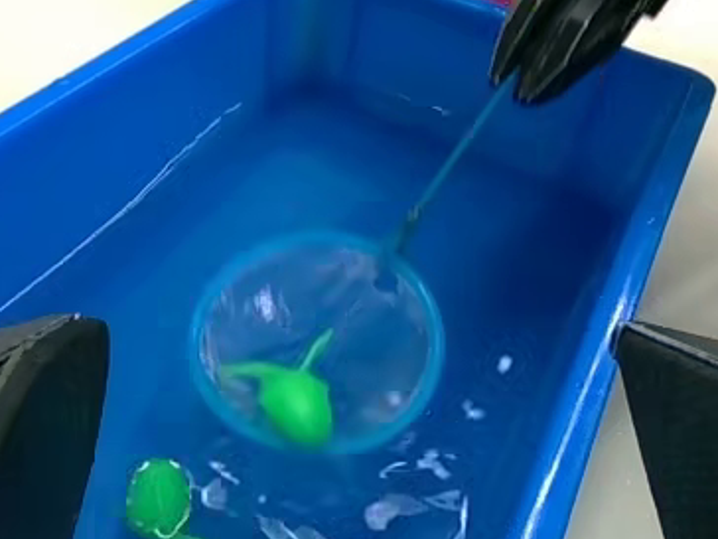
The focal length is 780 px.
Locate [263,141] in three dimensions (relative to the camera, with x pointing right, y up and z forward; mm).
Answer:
(-42, 55, 336)

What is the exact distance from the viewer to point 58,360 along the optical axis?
0.077 meters

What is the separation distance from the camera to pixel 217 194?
0.998 ft

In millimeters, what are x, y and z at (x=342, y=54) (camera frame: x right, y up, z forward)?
(-8, 98, 357)

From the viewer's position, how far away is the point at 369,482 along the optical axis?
21.4 cm

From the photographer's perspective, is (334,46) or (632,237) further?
(334,46)

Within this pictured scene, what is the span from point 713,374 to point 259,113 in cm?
29.6

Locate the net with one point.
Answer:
(318, 342)

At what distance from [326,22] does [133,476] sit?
227 millimetres

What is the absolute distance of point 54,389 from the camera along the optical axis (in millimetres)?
75

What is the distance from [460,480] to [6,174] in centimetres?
15.6

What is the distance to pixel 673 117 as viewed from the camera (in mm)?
281

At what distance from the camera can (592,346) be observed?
18.9 cm

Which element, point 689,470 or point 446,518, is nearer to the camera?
point 689,470

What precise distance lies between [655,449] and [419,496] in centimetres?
13.3

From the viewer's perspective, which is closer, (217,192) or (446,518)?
(446,518)

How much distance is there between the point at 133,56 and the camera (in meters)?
0.255

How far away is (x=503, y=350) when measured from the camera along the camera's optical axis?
0.839 ft
